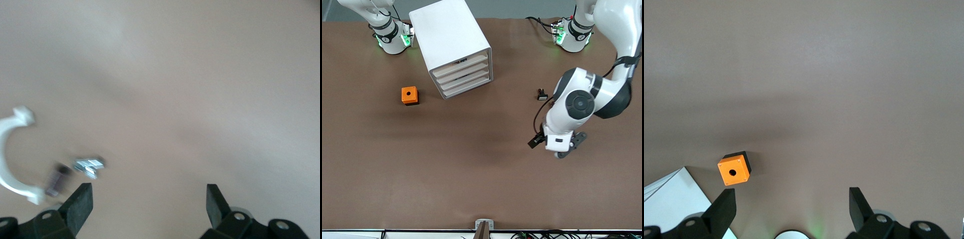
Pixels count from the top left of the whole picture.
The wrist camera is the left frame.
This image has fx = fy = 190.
(1) Is the white clip at pixel column 2, row 162 left or right of the robot hand?
Solution: Left
(2) how far do I still have to push forward to be even with the white clip at pixel column 2, row 162
Solution: 0.249 m
